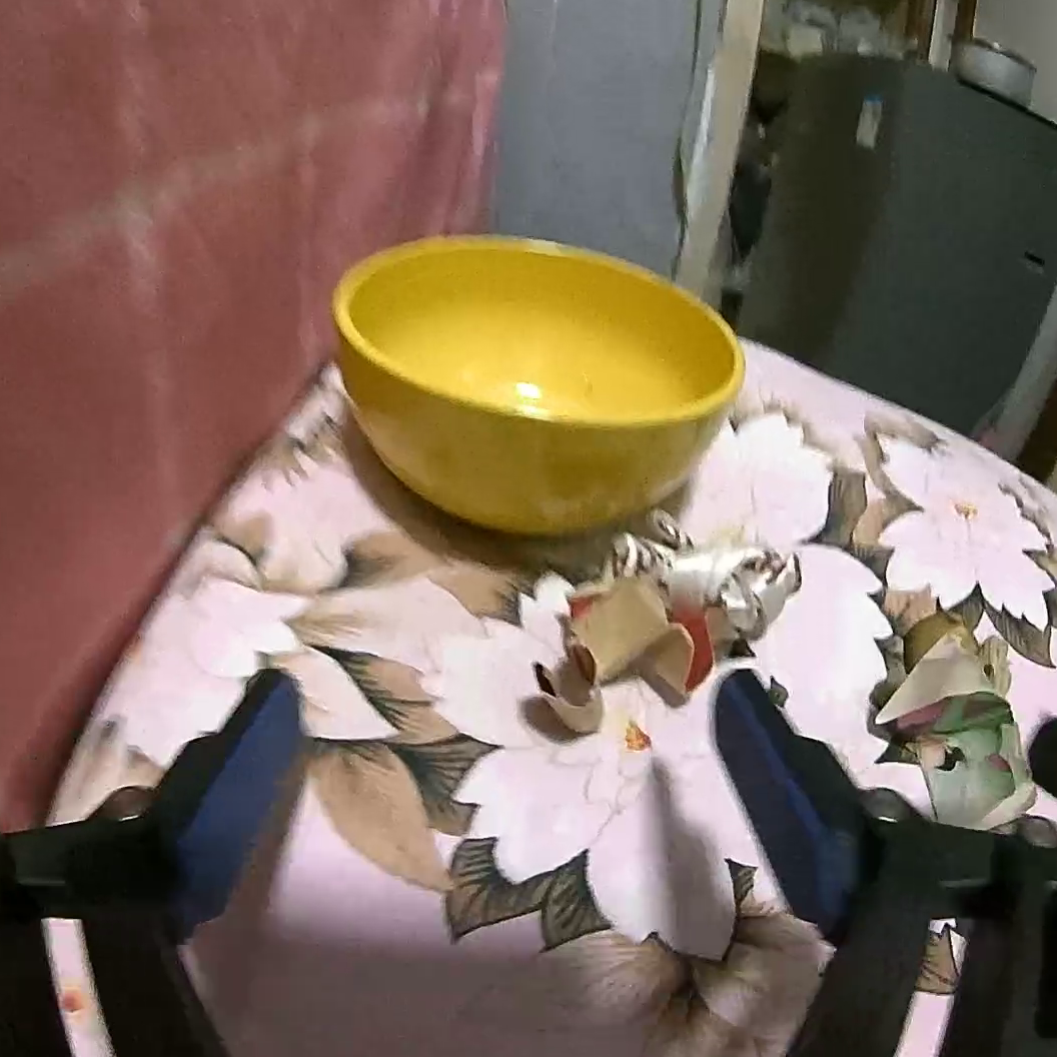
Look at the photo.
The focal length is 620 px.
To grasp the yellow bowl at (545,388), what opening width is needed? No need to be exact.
11 cm.
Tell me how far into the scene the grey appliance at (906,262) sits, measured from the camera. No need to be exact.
82 cm.
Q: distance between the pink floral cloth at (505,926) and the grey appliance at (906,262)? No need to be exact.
112 cm.
